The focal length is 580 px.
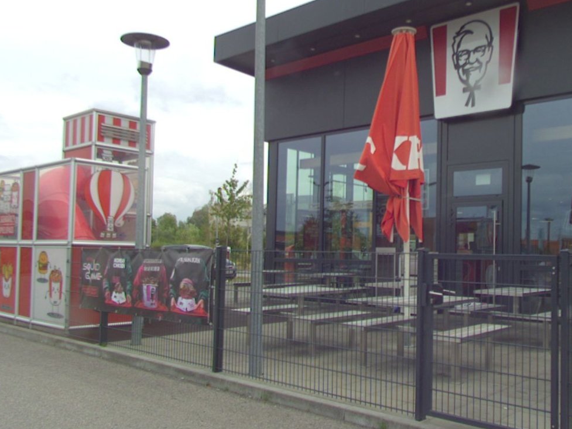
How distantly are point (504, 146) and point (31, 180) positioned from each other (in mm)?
8399

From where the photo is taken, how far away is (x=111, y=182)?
30.2 feet

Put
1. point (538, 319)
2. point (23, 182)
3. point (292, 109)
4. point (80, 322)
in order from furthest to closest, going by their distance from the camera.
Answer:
point (292, 109) → point (23, 182) → point (80, 322) → point (538, 319)

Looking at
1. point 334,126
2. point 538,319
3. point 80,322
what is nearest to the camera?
point 538,319

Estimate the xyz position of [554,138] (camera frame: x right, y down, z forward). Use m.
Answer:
(5.12, -1.41, 10.80)

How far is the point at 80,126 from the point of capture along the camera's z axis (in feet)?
37.4

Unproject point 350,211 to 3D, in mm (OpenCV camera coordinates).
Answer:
(4115, -172, 36232)

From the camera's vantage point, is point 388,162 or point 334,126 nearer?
point 388,162

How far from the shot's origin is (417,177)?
7.60 meters

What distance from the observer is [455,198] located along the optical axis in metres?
11.6

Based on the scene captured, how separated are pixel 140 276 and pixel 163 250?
1.47ft

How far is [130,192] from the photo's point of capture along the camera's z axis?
370 inches

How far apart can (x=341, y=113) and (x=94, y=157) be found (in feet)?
18.8

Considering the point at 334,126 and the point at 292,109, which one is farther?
the point at 292,109

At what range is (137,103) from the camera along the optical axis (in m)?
7.83

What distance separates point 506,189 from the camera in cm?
1088

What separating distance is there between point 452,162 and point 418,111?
4.20 metres

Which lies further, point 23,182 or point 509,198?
point 509,198

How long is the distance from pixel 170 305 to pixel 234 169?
23244 millimetres

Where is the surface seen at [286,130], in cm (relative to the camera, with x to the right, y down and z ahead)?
(3, -210, 1512)

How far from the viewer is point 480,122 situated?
11382 mm

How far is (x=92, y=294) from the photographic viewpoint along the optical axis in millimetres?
7947

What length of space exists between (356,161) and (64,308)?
4633mm
